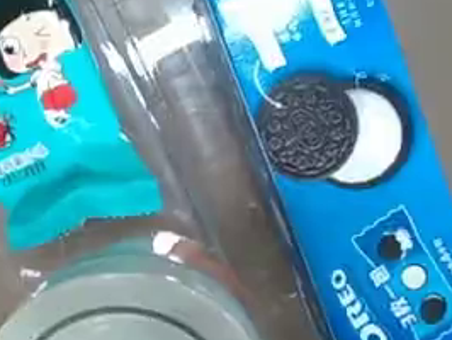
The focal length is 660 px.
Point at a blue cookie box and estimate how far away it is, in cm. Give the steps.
Location: (320, 19)
Edge pixels: (270, 185), (427, 129)
Span in pixels = √((427 − 270)² + (185 − 129)²) = 167 px
True span ≈ 6.2 cm
Distance from the camera = focal length × true span ÷ span in pixels = 660 × 6.2 ÷ 167 = 24.5 cm
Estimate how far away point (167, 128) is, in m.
0.33
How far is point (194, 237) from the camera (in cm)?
33.7
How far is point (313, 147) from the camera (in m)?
0.25
